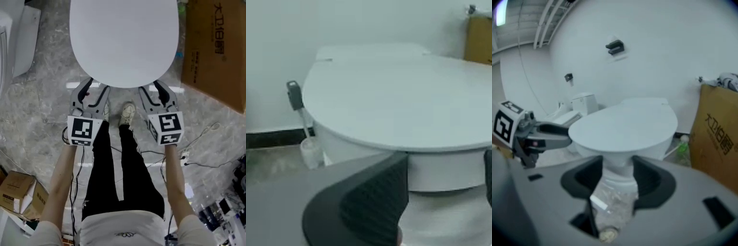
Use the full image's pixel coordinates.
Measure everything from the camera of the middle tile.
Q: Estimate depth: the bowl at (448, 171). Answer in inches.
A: The range from the camera to the bowl at (448, 171) is 3.9 inches.
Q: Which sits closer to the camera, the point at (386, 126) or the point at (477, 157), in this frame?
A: Between the point at (477, 157) and the point at (386, 126), the nearer to the camera turns out to be the point at (477, 157).
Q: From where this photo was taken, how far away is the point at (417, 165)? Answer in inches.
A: In this image, the depth of the point at (417, 165) is roughly 4.1 inches.
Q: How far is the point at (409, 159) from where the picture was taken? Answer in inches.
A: In camera coordinates, the point at (409, 159) has a depth of 4.0 inches.
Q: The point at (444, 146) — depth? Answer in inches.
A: The camera's distance to the point at (444, 146) comes out to 3.7 inches.
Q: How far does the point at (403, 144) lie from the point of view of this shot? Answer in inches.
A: The point at (403, 144) has a depth from the camera of 4.0 inches.
